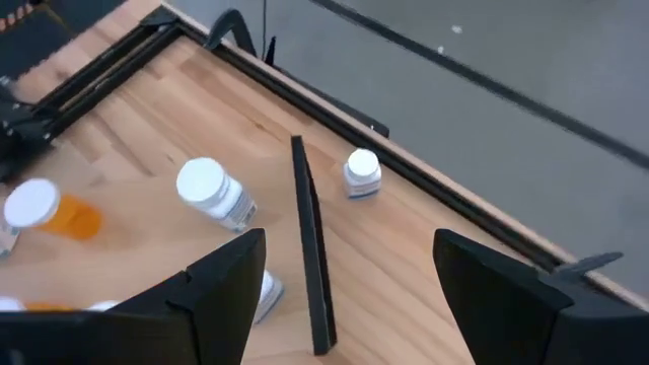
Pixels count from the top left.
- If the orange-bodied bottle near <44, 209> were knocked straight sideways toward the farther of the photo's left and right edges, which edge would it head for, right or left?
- Right.
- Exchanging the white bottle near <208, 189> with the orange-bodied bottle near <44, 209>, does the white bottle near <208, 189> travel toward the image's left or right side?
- Left.
